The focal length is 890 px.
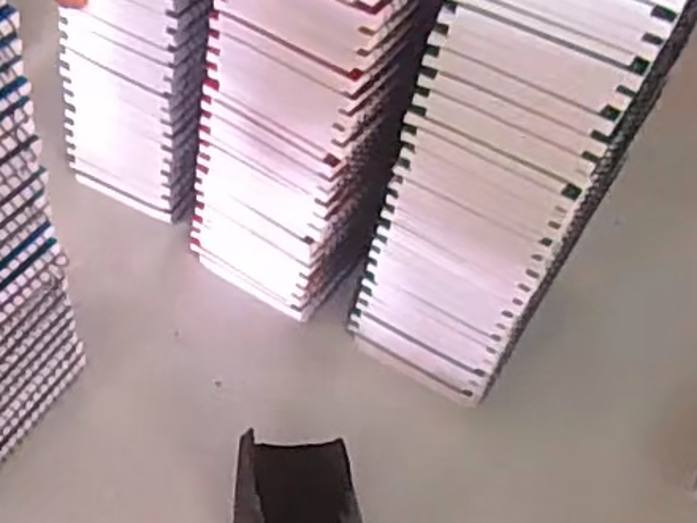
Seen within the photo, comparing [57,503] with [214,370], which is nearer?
[57,503]

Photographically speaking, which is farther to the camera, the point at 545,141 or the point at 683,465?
the point at 683,465

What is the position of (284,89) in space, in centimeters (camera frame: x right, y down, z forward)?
(-3.4, -8.7, 45.0)

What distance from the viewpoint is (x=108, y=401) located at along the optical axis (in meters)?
0.50

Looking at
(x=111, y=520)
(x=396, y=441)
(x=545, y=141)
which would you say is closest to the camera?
(x=545, y=141)

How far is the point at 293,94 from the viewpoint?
44.8 cm

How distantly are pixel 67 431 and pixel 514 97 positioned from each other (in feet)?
0.99

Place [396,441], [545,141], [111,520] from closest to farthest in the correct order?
[545,141] < [111,520] < [396,441]

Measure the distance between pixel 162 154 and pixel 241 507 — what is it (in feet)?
0.76

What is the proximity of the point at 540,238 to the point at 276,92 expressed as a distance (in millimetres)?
150

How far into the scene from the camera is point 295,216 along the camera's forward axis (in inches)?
20.00

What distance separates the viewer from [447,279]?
49.9cm

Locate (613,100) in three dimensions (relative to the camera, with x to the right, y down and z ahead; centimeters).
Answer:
(10.8, -6.7, 38.9)

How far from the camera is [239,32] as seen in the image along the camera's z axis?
1.449 feet

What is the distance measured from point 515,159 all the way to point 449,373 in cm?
16.1

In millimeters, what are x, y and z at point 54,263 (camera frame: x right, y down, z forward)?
(-151, 1, 438)

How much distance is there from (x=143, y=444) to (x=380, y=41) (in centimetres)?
25.5

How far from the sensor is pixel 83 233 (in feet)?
1.93

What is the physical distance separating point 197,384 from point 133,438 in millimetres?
51

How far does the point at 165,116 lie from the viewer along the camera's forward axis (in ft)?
1.75

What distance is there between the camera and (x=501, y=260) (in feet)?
1.54

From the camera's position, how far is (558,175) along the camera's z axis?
1.391 ft

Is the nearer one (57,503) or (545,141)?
(545,141)
